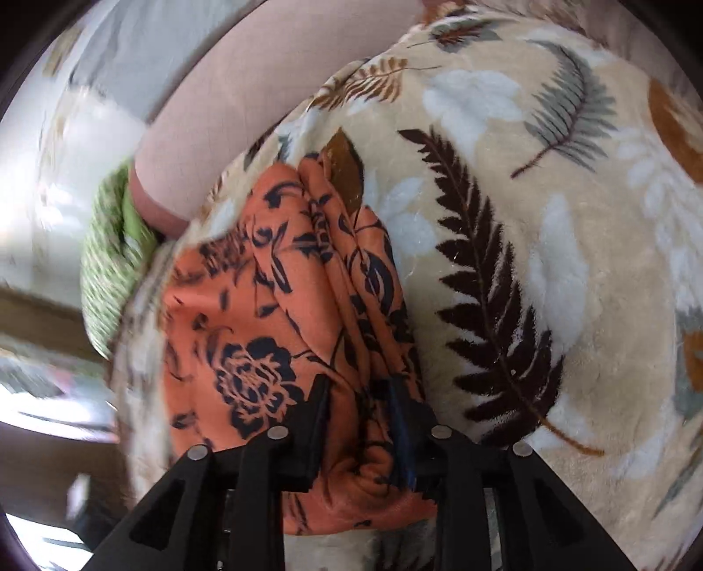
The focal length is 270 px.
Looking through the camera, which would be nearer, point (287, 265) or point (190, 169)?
point (287, 265)

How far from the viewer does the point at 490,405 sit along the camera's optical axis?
4.54 inches

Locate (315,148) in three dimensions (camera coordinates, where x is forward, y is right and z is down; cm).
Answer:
(24.8, -4.3, -17.2)

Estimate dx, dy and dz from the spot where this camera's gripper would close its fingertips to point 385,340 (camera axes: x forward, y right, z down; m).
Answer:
(0.005, 0.014, -0.021)

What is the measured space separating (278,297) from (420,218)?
10.3 centimetres

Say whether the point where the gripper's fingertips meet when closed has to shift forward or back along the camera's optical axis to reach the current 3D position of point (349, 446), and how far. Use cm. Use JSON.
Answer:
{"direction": "back", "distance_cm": 2.7}

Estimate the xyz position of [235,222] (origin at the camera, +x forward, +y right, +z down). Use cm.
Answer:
(30.5, -15.2, -11.1)

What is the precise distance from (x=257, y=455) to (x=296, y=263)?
0.348 ft

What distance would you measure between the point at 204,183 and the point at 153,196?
5.26 inches

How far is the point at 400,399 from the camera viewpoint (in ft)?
0.324

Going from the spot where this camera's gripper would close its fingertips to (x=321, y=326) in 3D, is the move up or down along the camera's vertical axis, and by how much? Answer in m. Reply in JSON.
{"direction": "up", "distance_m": 0.028}

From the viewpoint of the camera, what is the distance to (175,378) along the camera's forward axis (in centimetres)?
19.1

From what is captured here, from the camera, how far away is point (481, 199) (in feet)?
0.442

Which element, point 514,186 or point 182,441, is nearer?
point 514,186

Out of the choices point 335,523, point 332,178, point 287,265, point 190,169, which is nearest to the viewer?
point 335,523

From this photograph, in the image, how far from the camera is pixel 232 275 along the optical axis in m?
0.186

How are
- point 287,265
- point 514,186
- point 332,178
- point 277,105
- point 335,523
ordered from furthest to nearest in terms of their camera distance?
point 277,105 > point 332,178 > point 287,265 > point 514,186 > point 335,523

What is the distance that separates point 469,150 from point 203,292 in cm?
23.0

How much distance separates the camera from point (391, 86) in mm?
204

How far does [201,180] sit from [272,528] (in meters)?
0.549

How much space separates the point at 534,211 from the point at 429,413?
0.105m

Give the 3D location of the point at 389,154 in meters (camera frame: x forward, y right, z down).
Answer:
(0.192, 0.028, -0.126)

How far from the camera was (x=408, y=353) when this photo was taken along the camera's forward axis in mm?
138

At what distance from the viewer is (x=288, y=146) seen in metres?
0.281

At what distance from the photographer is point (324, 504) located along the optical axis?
0.293 feet

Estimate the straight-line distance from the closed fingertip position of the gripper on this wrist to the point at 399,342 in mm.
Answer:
30
